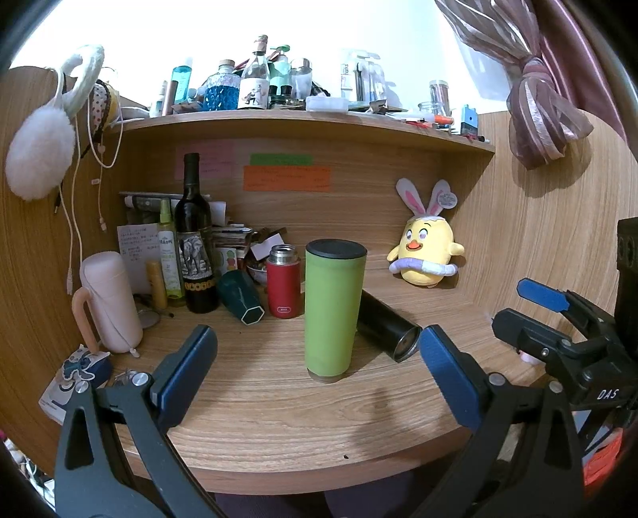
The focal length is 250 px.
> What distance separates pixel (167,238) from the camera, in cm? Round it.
39
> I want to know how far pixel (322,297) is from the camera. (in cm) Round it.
25
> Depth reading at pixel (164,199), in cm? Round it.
38
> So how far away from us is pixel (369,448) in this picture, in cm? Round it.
20
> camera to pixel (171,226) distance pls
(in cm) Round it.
39
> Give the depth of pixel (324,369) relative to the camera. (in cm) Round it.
28
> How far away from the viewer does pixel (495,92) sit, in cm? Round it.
38
